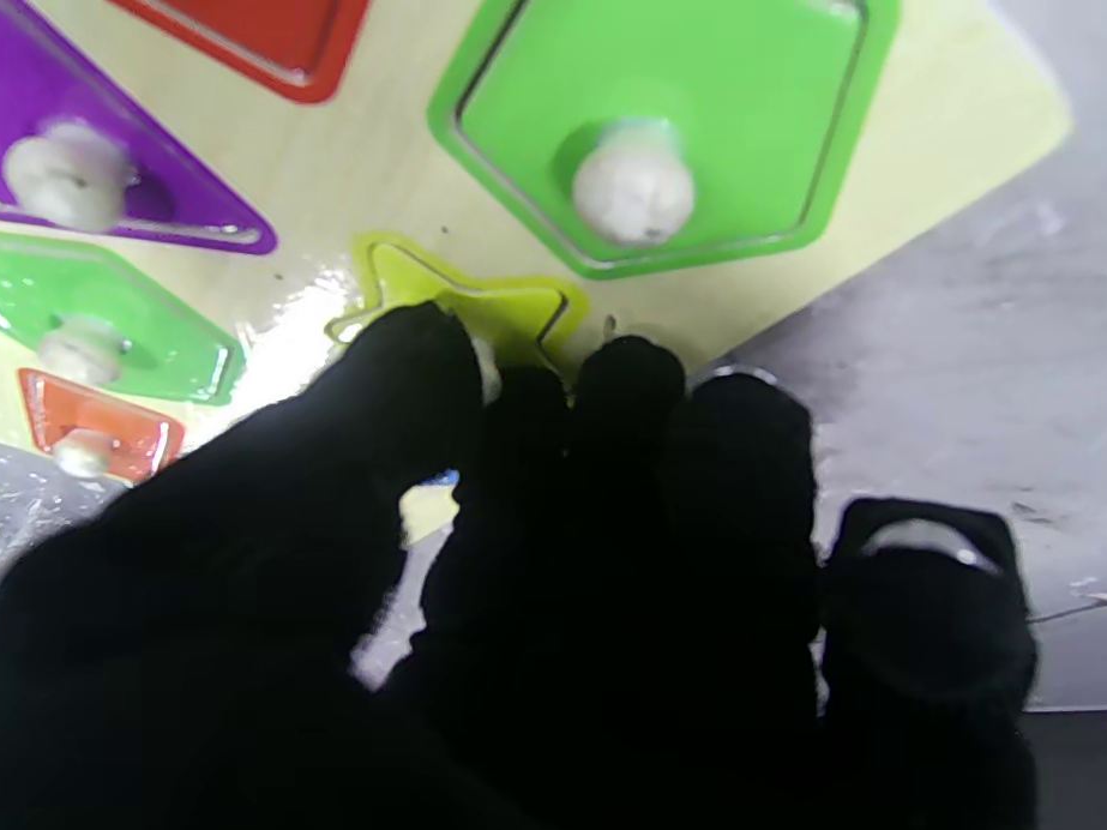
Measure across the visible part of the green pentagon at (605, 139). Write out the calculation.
True span: about 4.9 cm
Edge pixels: (437, 139), (856, 139)
Span in the image = 856 - 437 = 419 px
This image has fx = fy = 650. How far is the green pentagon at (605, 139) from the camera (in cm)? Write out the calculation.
Distance = focal length * true span / span in the image = 650 * 4.9 / 419 = 7.6 cm
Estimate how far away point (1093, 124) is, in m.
0.072
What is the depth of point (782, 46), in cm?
6.6
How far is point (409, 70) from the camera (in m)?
0.074
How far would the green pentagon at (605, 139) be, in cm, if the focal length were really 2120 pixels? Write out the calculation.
Distance = focal length * true span / span in the image = 2120 * 4.9 / 419 = 24.8 cm
